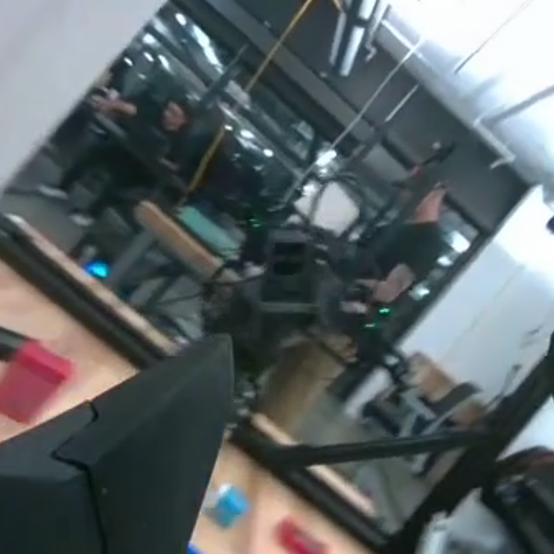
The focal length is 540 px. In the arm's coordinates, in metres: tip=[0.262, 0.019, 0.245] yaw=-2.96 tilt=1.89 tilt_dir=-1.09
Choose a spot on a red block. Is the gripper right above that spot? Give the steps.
Red block: pixel (27, 378)
Where the gripper would land: below the image
Gap right in the image: about -0.177 m
Gap up in the image: about 0.337 m
Image right, in the arm's axes = (cos(yaw), sin(yaw)) = (cos(-2.96), sin(-2.96)) = (-0.984, -0.181)
Image up, in the arm's axes = (-sin(yaw), cos(yaw)) = (0.181, -0.984)
Move = gap right * image right + gap up * image up = -0.177 * (-0.984, -0.181) + 0.337 * (0.181, -0.984) = (0.235, -0.300) m
Target = tip + move = (0.262, 0.019) + (0.235, -0.300) = (0.497, -0.281) m
Distance to move = sqrt(0.235^2 + (-0.300)^2) = 0.381 m
Lined up (within 0.02 m)? 0.381 >= 0.02, so no
